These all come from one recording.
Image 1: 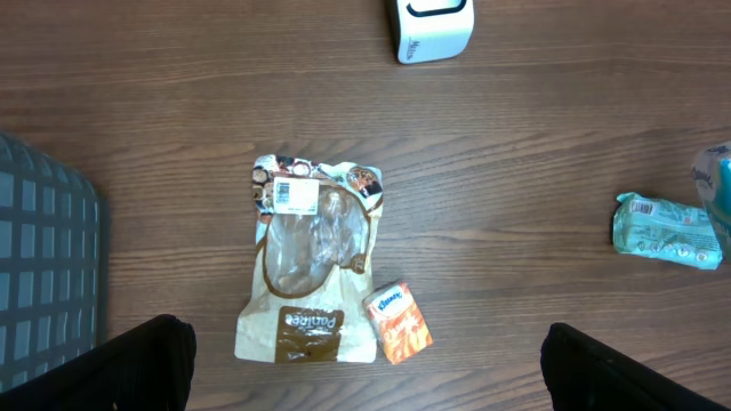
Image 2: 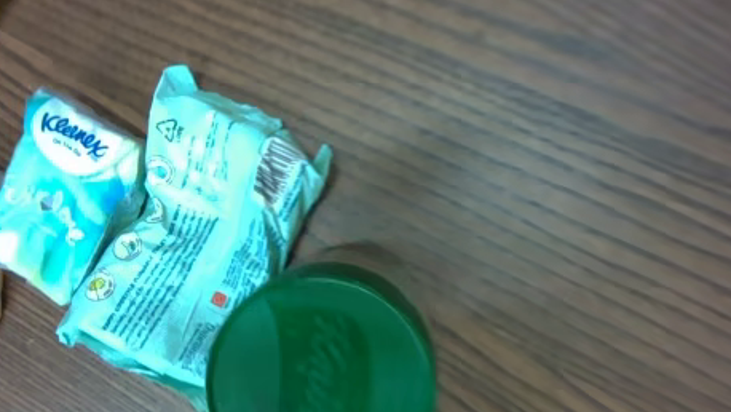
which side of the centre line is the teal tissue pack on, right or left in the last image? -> left
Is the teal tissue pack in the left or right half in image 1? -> right
